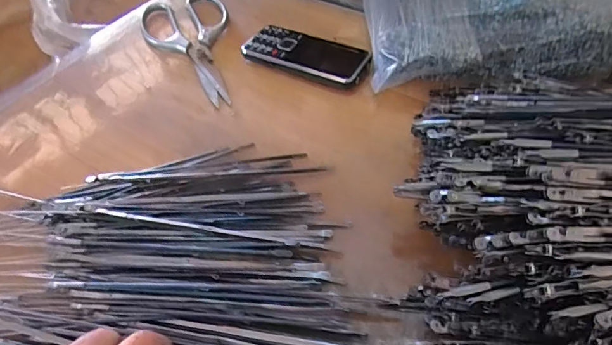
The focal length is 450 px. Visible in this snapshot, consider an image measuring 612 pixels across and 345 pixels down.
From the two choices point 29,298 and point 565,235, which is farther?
point 29,298

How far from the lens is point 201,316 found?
0.894 feet

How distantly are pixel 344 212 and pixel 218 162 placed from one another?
11.4 cm

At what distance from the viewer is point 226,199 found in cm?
33.9

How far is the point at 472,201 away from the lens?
0.796 feet

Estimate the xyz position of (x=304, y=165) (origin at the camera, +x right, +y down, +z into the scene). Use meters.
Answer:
(-0.001, -0.005, 0.366)

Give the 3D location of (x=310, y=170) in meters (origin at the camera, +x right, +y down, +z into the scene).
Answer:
(0.004, -0.002, 0.363)

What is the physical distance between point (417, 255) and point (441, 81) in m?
0.195

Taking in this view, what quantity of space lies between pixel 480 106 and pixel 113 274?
27.7cm

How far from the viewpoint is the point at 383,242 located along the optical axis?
316 mm

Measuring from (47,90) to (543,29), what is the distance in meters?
0.459

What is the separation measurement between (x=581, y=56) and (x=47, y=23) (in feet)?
2.063

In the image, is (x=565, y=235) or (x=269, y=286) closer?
(x=565, y=235)

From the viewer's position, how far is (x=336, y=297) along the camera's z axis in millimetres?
289

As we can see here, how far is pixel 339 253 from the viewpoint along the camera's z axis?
0.312 metres

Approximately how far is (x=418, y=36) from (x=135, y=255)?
11.26 inches

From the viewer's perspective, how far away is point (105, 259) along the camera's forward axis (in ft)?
0.996

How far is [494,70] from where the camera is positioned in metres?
0.414

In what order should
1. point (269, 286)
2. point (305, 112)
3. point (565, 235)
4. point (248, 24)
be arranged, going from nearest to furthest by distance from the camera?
point (565, 235)
point (269, 286)
point (305, 112)
point (248, 24)

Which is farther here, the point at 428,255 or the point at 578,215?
the point at 428,255

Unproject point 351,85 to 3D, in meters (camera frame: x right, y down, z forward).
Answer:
(0.043, -0.082, 0.422)

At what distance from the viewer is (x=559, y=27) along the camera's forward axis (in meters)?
0.376

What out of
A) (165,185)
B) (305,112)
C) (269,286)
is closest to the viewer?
(269,286)
